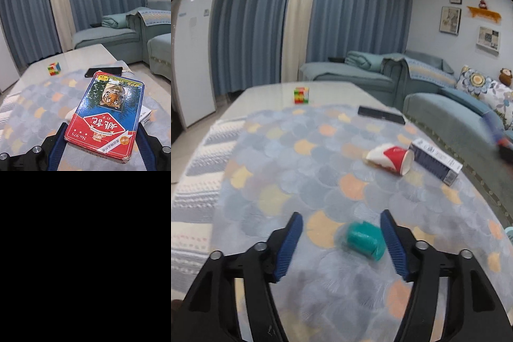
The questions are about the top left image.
- object width the red-and-blue tiger card box near (107, 115): 5.9 centimetres.
- farther one between the counter near (27, 117) and the red-and-blue tiger card box near (107, 115): The counter.
- the counter near (27, 117) / the red-and-blue tiger card box near (107, 115) distance: 40.8 centimetres.
